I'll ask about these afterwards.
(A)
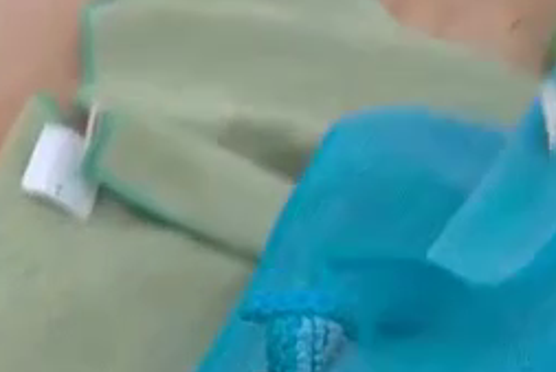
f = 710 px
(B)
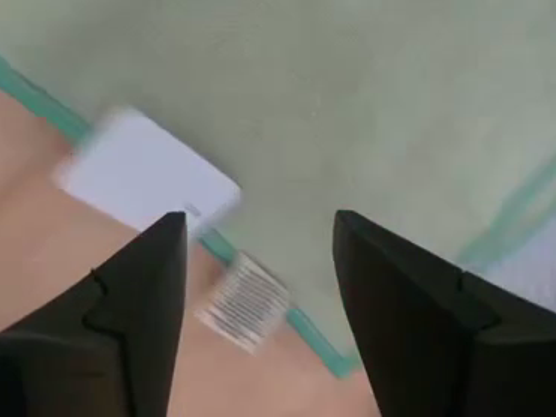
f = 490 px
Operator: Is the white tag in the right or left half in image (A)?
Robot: left
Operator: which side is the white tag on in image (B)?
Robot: left
